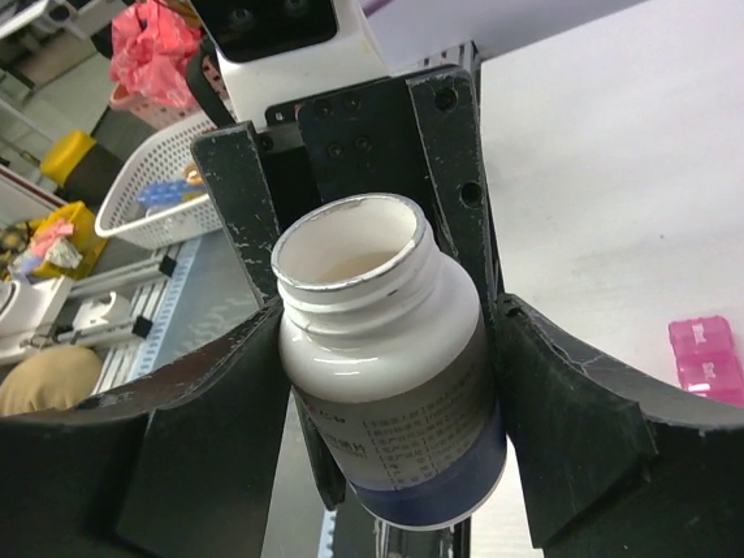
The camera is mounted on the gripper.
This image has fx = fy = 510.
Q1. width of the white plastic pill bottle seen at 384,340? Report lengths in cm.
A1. 4.4 centimeters

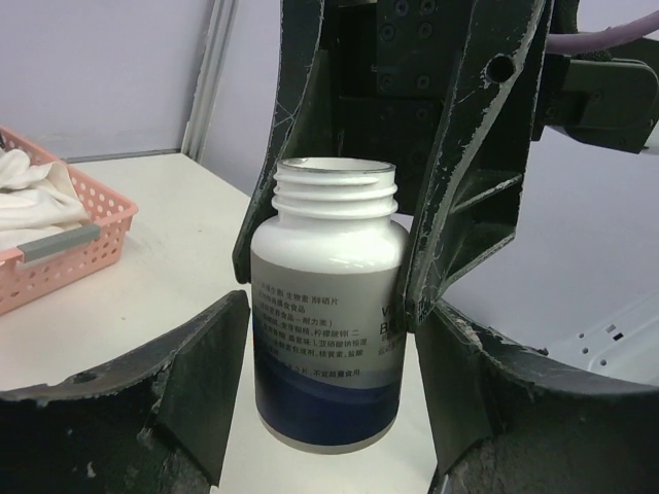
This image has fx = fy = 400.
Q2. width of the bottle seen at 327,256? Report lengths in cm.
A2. 4.1 centimeters

